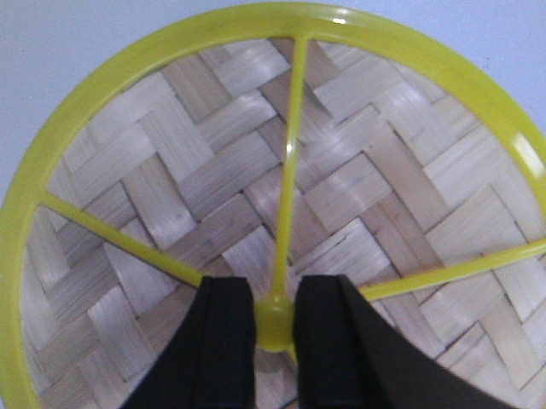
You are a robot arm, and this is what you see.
hub (x, y) - (275, 324)
depth reading for the point at (411, 142) - 150 millimeters
the point at (413, 337) camera distance - 137 millimeters
